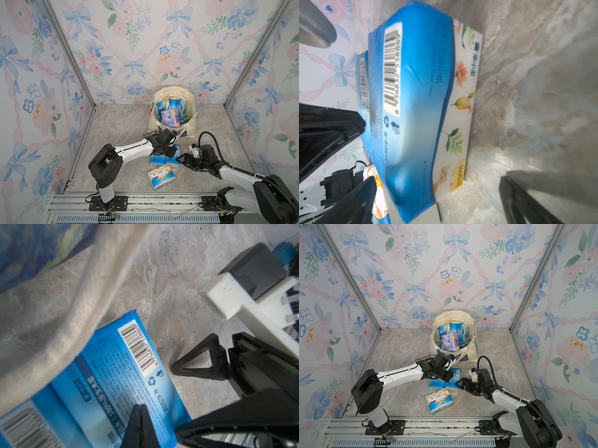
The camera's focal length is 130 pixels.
Input: Under 20 centimetres from the camera, the blue pack near <118, 369>? Write 1 for yes and 0 for no.
Output: 1
Input: Would you say point <138, 420> lies more than 5.4 centimetres from where the camera is? Write 1 for yes and 0 for no.
Output: 1
Input: How far away does point <17, 290> sit from the point where this was shot (cm)?
Output: 12.8
Input: distance point <278, 236> and the blue pack near <118, 369>
(Unit: cm)
Output: 54.2
Input: How far does the camera sit from point <157, 293> (cm)?
Output: 20.1
Input: I want the one farther from the camera, point <253, 360> or point <127, 385>.
Output: point <253, 360>
